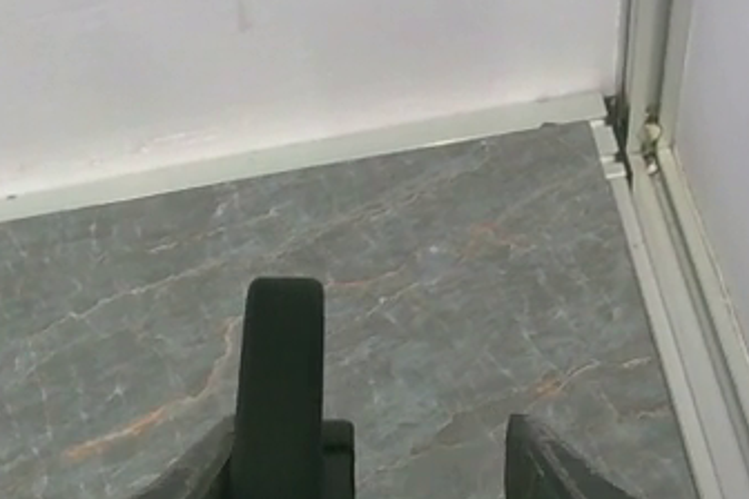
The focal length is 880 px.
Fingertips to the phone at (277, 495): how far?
The gap is 36 mm.
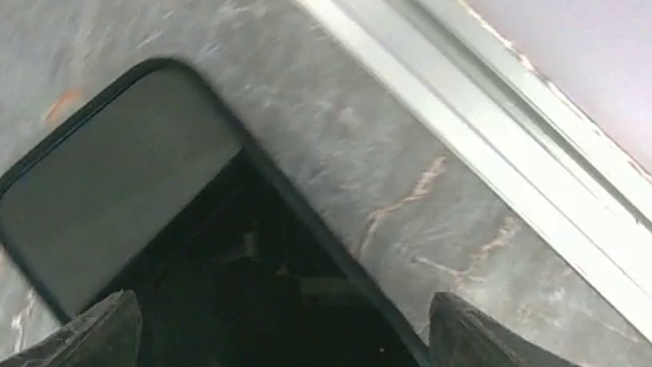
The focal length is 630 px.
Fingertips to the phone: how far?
The gap is 32 mm.
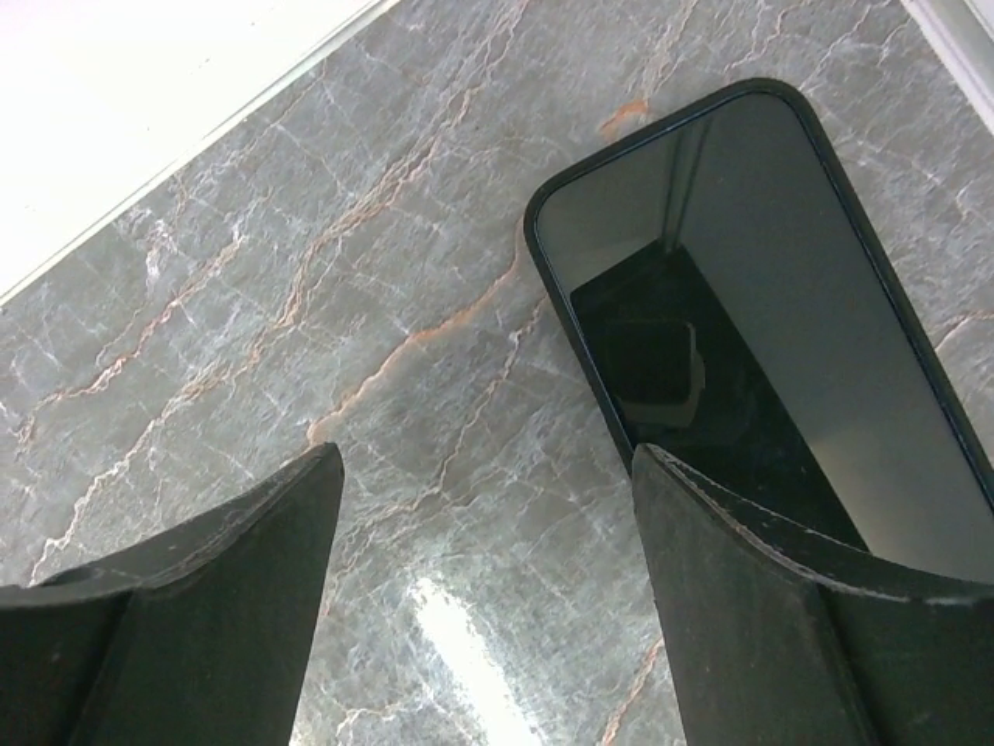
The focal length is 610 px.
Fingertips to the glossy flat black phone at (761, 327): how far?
The gap is 75 mm.
